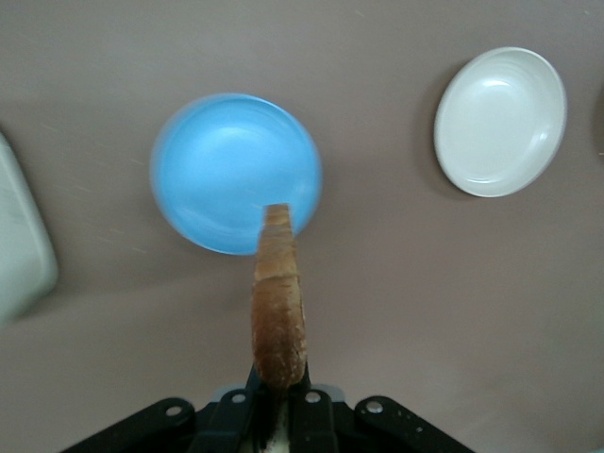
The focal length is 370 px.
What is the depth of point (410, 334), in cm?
61.2
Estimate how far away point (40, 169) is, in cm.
42.7
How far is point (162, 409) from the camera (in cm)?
10.8
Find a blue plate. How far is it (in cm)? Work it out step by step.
Location: (233, 155)
Edges: (160, 206), (311, 137)
Apparent size = √((311 - 160)² + (206 - 137)²) = 166 px
Actual size ≈ 20.5 cm
Depth = focal length × actual size / apparent size = 370 × 20.5 / 166 = 45.7 cm
